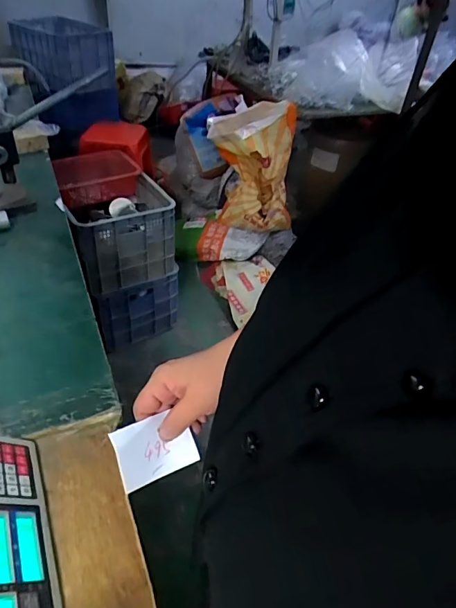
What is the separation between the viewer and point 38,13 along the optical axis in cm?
203.2

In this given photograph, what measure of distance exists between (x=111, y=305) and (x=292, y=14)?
1.790 m

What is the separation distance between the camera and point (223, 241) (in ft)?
6.561

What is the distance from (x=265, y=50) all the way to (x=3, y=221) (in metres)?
1.800

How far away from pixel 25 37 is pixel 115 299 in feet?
3.686

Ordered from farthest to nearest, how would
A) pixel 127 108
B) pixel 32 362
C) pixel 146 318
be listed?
pixel 127 108 > pixel 146 318 > pixel 32 362

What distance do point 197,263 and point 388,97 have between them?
3.948 ft

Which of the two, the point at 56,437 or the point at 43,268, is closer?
the point at 56,437

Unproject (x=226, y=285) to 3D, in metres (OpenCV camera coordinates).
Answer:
(-0.004, -0.079, 1.863)

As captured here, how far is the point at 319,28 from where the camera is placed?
2386 millimetres

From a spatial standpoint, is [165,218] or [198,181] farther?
[198,181]

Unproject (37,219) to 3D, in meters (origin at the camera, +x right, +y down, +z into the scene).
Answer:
(-0.417, -0.185, 0.955)

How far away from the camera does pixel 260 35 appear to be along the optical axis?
219.9 centimetres

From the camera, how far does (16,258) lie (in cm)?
87.1

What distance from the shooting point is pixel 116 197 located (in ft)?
4.958

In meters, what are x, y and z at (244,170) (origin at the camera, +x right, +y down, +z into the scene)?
(0.069, -0.569, 1.857)

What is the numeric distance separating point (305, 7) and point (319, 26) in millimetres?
160

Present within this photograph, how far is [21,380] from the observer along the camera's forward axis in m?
0.635

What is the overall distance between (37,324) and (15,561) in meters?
0.390

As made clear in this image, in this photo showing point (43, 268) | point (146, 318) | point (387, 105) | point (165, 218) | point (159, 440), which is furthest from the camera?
point (387, 105)

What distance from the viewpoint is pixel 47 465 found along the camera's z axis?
1.823ft

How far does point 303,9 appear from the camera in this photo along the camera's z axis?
88.06 inches

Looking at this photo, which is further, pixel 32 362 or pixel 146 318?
pixel 146 318
